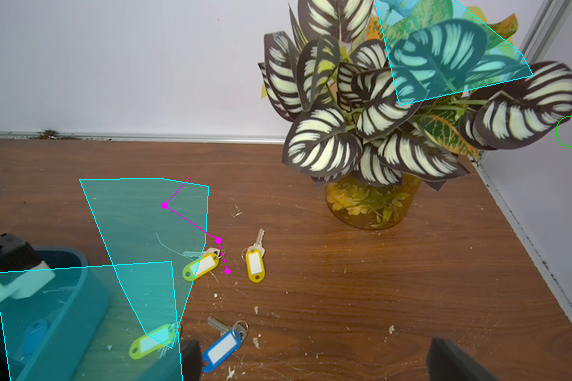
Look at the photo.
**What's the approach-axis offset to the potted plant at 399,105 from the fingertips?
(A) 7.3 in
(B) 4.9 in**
B

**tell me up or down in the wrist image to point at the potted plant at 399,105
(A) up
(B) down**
A

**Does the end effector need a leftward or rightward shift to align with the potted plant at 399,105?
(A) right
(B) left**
A

